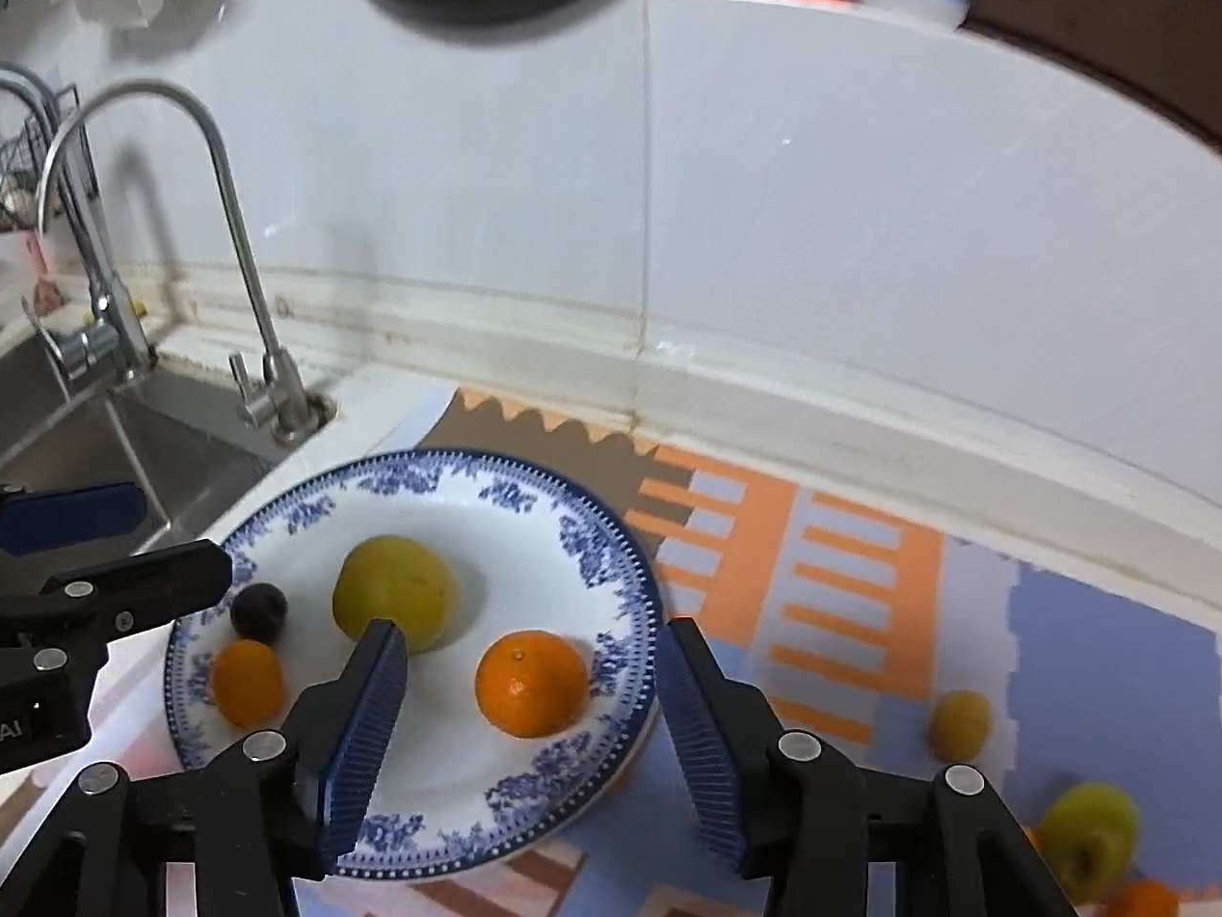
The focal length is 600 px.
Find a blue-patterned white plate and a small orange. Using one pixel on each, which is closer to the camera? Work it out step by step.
Blue-patterned white plate: at (534, 550), depth ~ 27.0 cm
Small orange: at (529, 685), depth ~ 18.9 cm
Compare the depths: 18.9 < 27.0
Answer: small orange
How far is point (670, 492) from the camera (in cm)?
29.9
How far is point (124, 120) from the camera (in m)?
0.422
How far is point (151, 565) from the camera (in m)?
0.117
